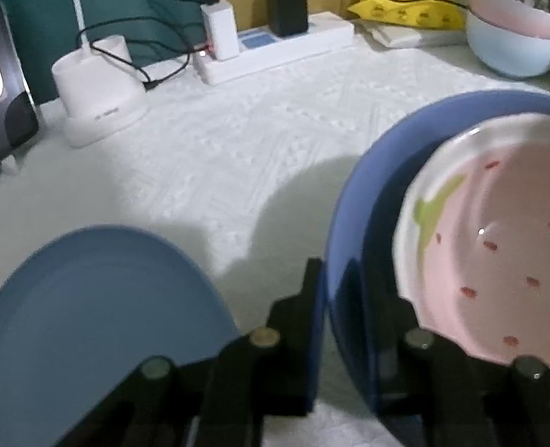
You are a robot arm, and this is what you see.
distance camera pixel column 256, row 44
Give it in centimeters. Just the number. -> 36.7
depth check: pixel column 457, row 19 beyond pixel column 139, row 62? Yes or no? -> No
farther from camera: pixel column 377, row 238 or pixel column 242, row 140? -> pixel column 242, row 140
